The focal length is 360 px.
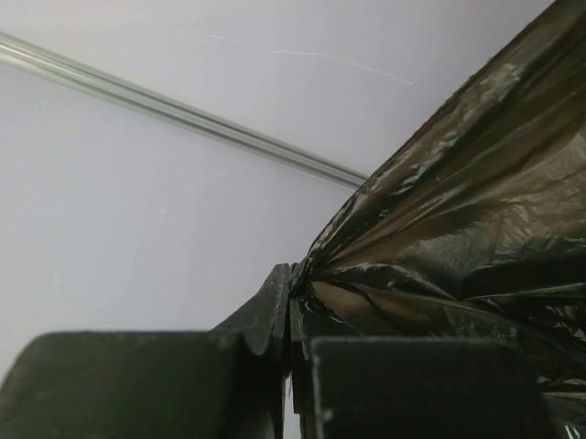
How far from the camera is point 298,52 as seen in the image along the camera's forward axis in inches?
23.35

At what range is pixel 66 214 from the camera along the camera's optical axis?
0.453 m

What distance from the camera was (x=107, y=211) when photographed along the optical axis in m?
0.480

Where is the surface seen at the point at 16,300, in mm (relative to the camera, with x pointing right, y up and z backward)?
(-300, -84, -382)

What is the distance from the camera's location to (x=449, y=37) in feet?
1.937

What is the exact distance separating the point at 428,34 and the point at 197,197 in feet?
1.524

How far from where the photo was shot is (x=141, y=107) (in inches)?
23.17

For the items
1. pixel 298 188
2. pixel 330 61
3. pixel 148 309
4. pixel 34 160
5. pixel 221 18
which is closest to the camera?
pixel 148 309

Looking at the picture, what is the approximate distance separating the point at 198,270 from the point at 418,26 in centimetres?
51.8

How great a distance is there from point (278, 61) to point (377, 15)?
173 millimetres

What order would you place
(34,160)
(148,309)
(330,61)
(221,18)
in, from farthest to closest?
(330,61)
(221,18)
(34,160)
(148,309)

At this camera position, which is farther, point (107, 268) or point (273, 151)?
point (273, 151)

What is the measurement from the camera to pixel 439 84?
65.7cm

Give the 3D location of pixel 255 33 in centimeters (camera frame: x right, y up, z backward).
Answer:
(-6.1, 30.2, -56.4)

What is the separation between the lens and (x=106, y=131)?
1.782 ft

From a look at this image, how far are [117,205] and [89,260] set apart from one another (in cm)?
8.9

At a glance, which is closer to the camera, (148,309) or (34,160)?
(148,309)

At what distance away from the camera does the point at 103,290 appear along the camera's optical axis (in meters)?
0.426

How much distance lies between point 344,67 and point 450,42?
0.182 m

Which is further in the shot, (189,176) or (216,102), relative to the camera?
(216,102)

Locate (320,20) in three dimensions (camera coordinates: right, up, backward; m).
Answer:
(0.040, 0.319, -0.558)

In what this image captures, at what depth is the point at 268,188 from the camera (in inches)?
25.74

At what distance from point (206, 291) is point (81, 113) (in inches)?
13.14
